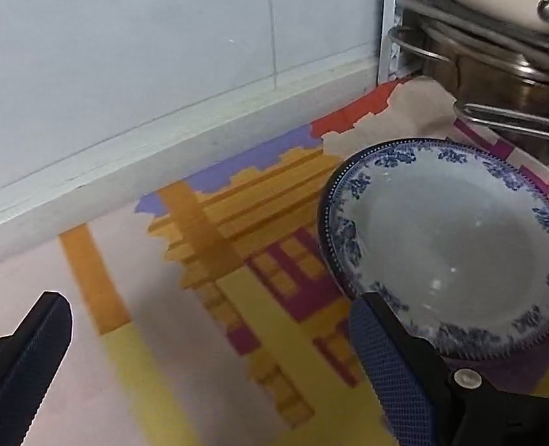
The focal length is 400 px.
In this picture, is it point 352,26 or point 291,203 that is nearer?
point 291,203

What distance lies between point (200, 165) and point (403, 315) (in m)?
0.197

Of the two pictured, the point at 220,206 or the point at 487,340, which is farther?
the point at 220,206

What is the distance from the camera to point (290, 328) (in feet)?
0.785

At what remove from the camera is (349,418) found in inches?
7.86

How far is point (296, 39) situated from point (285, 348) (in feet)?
0.844

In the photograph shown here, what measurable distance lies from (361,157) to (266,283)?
0.454ft

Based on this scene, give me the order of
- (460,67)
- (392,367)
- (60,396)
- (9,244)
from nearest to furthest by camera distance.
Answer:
(392,367)
(60,396)
(9,244)
(460,67)

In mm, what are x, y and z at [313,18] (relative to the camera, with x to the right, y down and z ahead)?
(40, -181, 329)

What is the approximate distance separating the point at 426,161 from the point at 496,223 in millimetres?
84

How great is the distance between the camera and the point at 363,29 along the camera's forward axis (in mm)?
377

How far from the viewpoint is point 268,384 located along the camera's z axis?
0.704 ft

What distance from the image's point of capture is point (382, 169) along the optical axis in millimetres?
324

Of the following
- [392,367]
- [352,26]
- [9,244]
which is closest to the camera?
[392,367]

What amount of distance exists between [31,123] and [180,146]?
0.118 m

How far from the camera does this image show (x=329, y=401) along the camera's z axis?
0.680ft

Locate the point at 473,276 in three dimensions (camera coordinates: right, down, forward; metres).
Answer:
(0.140, 0.039, 0.256)

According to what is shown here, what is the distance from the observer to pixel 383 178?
0.319 metres

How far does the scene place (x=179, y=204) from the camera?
0.302 metres

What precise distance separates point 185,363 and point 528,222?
0.909 ft

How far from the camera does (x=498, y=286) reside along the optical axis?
249 millimetres

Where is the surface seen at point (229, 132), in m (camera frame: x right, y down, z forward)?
(-0.037, -0.075, 0.328)

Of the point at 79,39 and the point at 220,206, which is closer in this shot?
the point at 79,39
